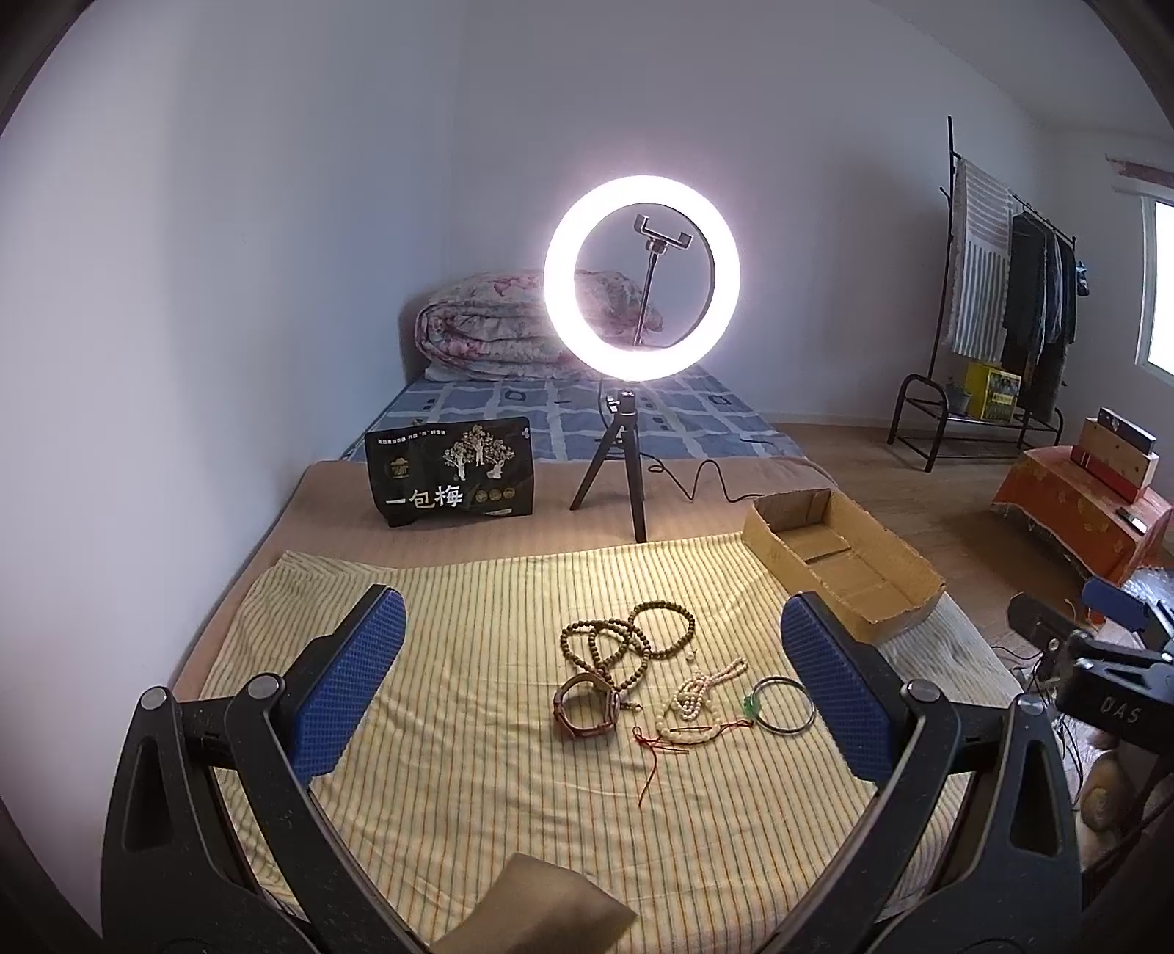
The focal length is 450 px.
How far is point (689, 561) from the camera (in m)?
0.568
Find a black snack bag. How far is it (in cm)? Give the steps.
Location: (458, 465)
Edge pixels: (446, 422), (453, 508)
Span in the image = √((453 − 446)² + (508 − 422)²) = 86 px
Physical span ≈ 11.8 cm
Depth = focal length × physical span ÷ span in the image = 450 × 11.8 ÷ 86 = 61.7 cm
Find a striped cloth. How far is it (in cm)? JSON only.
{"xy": [458, 773], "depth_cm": 29.6}
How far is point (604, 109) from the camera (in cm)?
138.8
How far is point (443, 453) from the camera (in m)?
0.599
